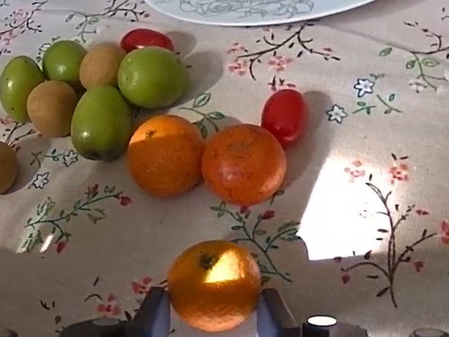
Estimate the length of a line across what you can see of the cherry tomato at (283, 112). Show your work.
Physical span ≈ 2.0 cm
Edges: (268, 98), (304, 131)
Span in pixels = √((304 - 268)² + (131 - 98)²) = 49 px
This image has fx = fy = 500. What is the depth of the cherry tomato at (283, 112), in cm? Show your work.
Distance = focal length · physical span / span in pixels = 500 · 2.0 / 49 = 20.4 cm
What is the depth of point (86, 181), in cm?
22.6
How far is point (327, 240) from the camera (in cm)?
18.1
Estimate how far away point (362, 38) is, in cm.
22.9
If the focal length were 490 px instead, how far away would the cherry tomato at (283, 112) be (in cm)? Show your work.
Distance = focal length · physical span / span in pixels = 490 · 2.0 / 49 = 20.0 cm
